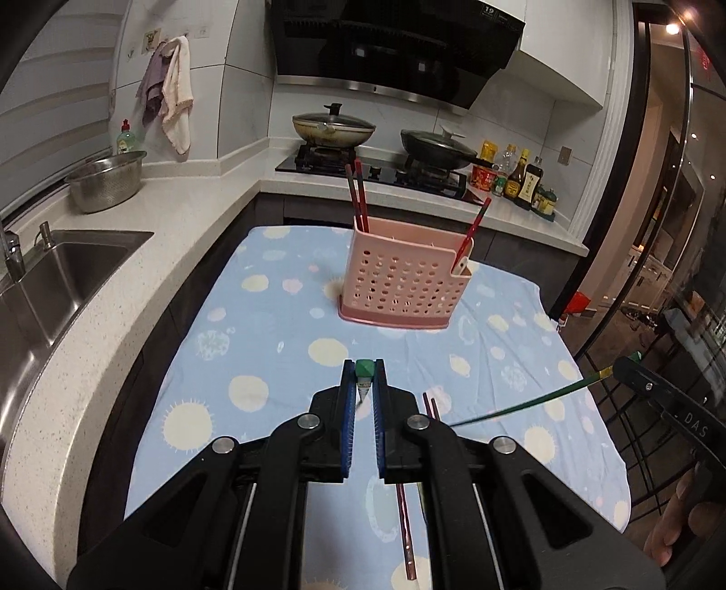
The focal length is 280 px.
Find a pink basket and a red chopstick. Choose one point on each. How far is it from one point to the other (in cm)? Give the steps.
Pink basket: at (399, 279), depth ≈ 38.1 cm
Red chopstick: at (470, 234), depth ≈ 41.0 cm
Offset in the image plane ≈ 13.9 cm
Depth offset = 41.0 - 38.1 = 2.9 cm
Distance = √(offset in the image plane² + depth offset²) = √(13.9² + 2.9²) = 14.2 cm
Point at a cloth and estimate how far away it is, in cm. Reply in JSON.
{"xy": [177, 89], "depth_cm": 48.9}
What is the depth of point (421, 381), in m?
0.36
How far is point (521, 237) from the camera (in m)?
0.89
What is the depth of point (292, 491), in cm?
4.7
